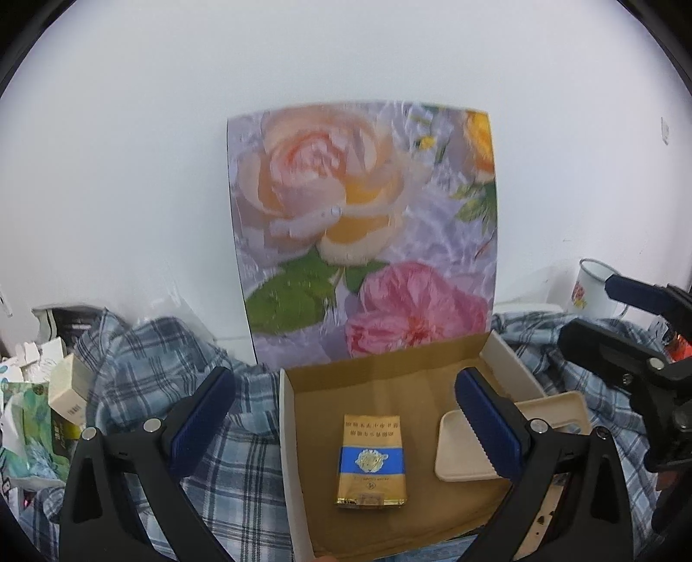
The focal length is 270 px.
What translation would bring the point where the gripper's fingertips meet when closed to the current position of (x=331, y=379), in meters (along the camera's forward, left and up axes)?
(0.128, 0.015, -0.054)

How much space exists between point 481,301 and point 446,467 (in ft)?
0.64

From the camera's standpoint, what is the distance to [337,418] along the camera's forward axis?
236mm

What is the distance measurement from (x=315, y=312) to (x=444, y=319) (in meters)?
0.15

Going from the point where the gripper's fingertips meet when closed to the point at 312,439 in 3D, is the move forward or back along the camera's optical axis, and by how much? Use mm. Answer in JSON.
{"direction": "forward", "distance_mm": 86}

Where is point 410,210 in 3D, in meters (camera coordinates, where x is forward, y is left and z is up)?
(0.258, -0.065, 0.083)

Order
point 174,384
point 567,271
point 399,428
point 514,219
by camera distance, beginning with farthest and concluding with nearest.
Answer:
point 567,271 → point 514,219 → point 174,384 → point 399,428

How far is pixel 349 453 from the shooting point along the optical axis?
0.19 meters

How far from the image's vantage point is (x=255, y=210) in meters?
0.25

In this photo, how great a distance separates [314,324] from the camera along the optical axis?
28.7 cm

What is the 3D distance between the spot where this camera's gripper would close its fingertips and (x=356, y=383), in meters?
0.15

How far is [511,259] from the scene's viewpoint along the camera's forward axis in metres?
0.36

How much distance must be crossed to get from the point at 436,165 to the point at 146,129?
343 millimetres

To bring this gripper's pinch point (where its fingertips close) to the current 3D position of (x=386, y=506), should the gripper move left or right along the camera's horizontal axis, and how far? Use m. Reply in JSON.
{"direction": "right", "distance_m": 0.031}

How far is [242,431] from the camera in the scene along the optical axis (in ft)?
0.72

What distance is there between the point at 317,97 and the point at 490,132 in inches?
7.94

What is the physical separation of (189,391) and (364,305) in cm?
20.9

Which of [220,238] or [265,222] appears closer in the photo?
[265,222]

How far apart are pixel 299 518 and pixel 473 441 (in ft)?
0.52

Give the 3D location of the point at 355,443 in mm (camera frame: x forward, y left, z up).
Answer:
(194, -8, -125)

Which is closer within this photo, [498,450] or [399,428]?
[498,450]

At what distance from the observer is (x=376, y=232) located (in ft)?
0.86

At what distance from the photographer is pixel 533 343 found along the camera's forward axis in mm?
268

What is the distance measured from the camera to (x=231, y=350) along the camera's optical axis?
34.5cm

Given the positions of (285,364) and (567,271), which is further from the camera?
(567,271)

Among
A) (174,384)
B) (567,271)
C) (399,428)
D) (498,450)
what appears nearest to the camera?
(498,450)

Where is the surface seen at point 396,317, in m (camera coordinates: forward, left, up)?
(0.290, -0.056, -0.029)
